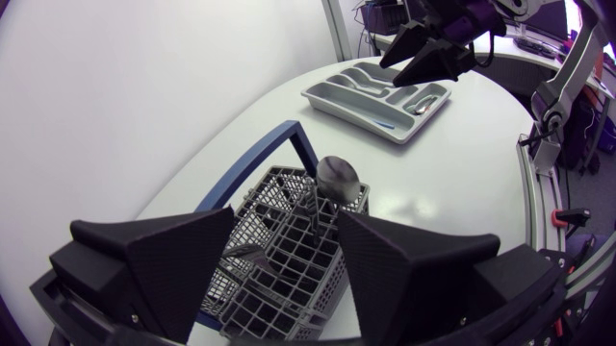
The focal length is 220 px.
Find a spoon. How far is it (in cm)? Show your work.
Location: (336, 178)
Edge pixels: (316, 169), (359, 191)
Size in the image = sqrt((359 - 316)^2 + (191 - 169)^2) = 48 px
Actual size: about 4.1 cm
Distance from the camera = focal length * actual size / size in the image = 220 * 4.1 / 48 = 18.8 cm
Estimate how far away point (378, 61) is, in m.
0.82
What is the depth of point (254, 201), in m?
0.28
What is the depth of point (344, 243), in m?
0.09
